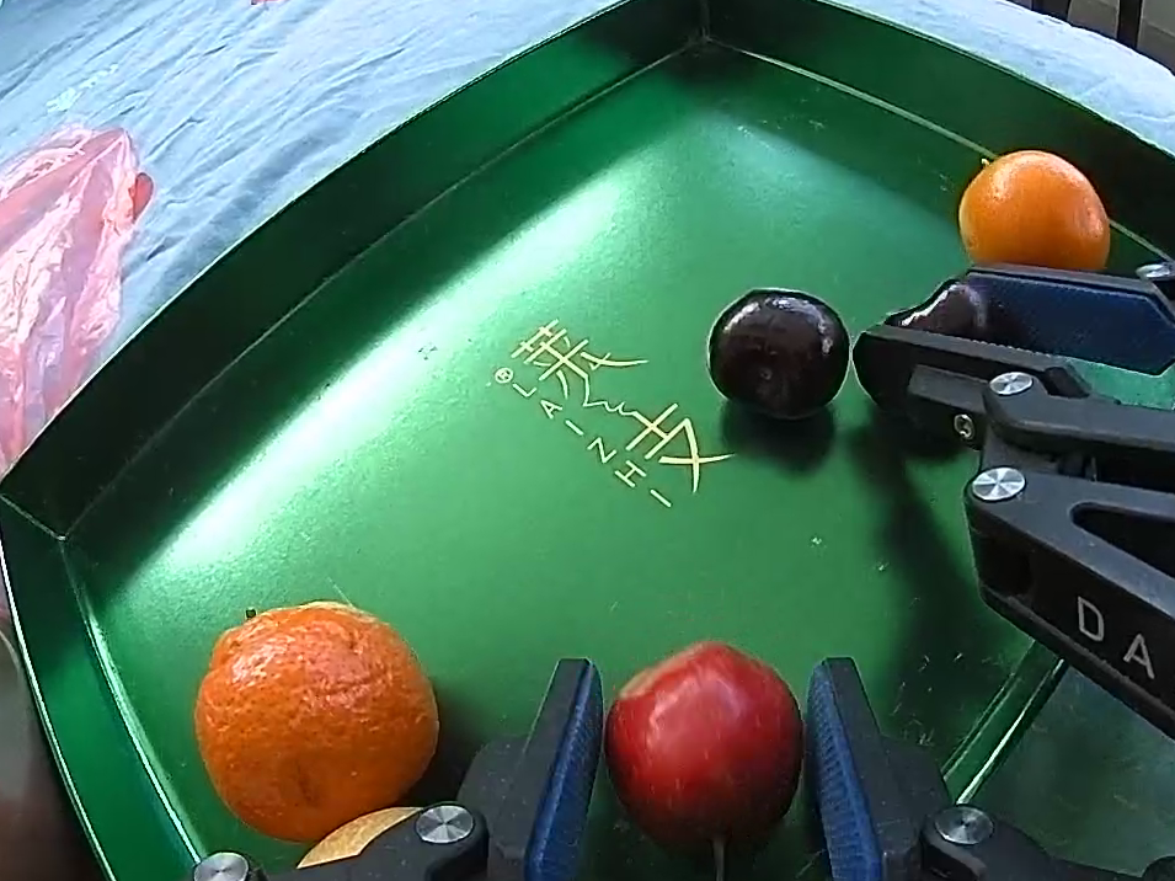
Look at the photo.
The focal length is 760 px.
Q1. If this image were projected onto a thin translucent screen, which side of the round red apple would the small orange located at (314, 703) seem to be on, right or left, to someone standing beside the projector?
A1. Left

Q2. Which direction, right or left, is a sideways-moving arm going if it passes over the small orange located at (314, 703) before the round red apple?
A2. Right

